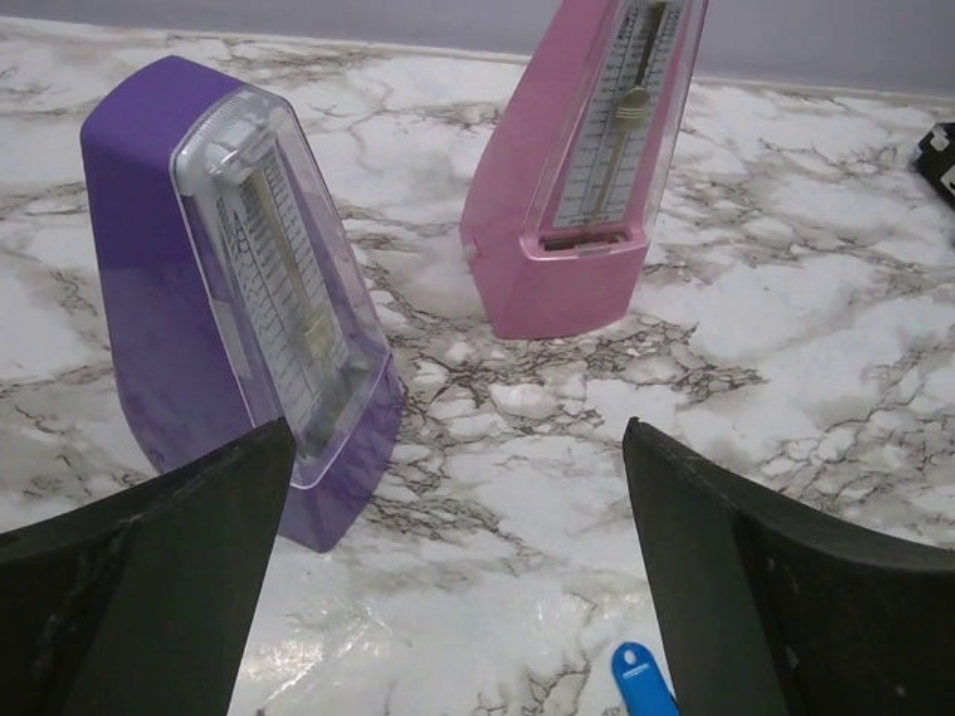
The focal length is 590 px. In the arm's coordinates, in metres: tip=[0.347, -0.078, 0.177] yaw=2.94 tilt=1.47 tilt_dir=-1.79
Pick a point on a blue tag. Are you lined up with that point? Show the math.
Blue tag: at (631, 663)
Where the gripper would land if lowered straight down: (412, 588)
Gap right in the picture: about 0.106 m
Gap up in the picture: about -0.031 m
Picture right, in the arm's axes = (cos(yaw), sin(yaw)) = (cos(2.94), sin(2.94)) = (-0.980, 0.200)
Picture up, in the arm's axes = (-sin(yaw), cos(yaw)) = (-0.200, -0.980)
Move = gap right * picture right + gap up * picture up = 0.106 * (-0.980, 0.200) + (-0.031) * (-0.200, -0.980) = (-0.098, 0.052) m
New position = tip + move = (0.347, -0.078) + (-0.098, 0.052) = (0.249, -0.026) m
Length of the move = sqrt((-0.098)^2 + 0.052^2) = 0.111 m
Lined up (within 0.02 m)? 0.111 >= 0.02, so no
